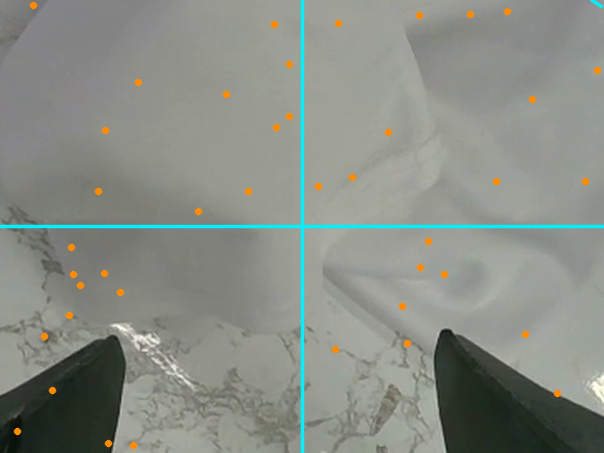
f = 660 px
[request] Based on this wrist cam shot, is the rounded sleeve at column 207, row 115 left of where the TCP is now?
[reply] yes
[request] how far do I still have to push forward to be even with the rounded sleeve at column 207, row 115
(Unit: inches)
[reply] 3.1 inches
